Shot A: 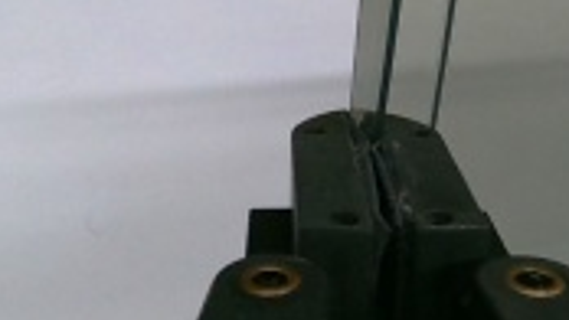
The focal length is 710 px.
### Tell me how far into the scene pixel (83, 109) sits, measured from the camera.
9.0 inches.

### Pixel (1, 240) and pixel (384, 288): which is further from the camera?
Pixel (1, 240).

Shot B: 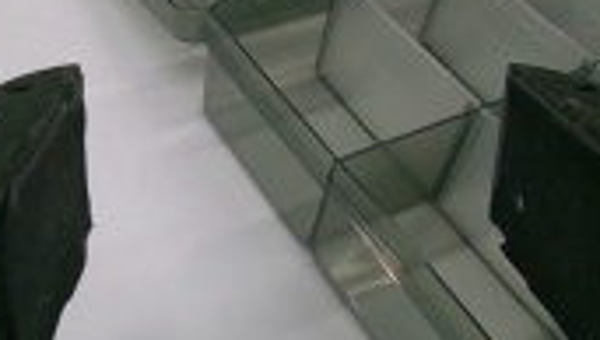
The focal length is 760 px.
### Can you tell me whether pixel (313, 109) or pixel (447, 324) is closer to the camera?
Pixel (447, 324).

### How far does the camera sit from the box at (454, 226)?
9.1 inches.

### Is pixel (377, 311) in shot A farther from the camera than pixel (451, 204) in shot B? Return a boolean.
False

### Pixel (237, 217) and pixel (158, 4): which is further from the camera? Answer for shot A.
Pixel (158, 4).

